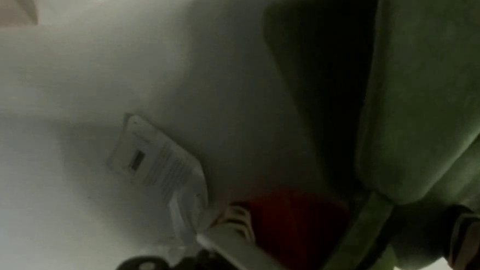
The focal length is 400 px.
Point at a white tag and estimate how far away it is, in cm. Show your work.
Location: (155, 164)
Edge pixels: (122, 131), (201, 214)
Apparent span = √((201 - 122)² + (214 - 131)²) = 115 px
Physical span ≈ 5.6 cm
Depth = focal length · physical span / apparent span = 400 · 5.6 / 115 = 19.5 cm
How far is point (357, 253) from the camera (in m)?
0.129
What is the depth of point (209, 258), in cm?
11.5
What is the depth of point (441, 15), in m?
0.119
